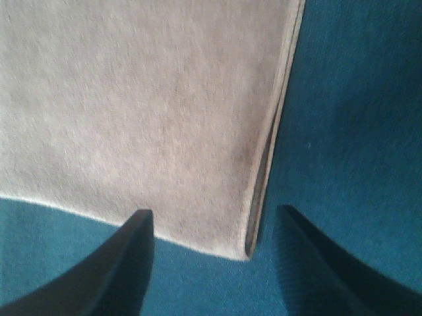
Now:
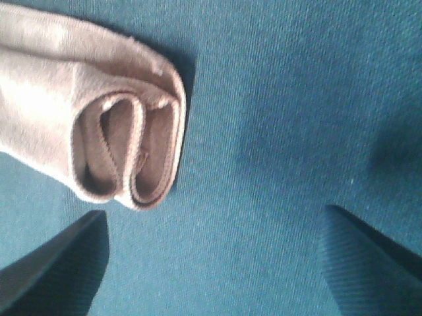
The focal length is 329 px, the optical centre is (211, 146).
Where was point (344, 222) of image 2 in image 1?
on the gripper
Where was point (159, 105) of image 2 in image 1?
moved
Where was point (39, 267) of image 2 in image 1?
on the gripper
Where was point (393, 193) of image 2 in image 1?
[342, 154]
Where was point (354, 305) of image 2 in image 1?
on the gripper
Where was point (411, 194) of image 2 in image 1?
[356, 154]
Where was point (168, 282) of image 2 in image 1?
hidden
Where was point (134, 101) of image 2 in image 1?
moved
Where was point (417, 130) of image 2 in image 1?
[363, 99]
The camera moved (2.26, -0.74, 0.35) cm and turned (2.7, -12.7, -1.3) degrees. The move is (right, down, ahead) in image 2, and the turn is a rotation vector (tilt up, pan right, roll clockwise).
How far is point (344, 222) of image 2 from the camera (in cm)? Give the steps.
Match in image 1: it moves with the camera, so can't triangulate
Depth ≈ 10.1 cm
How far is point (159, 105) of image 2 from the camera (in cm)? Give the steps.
Match in image 1: it moved, so can't triangulate
Depth ≈ 17.4 cm
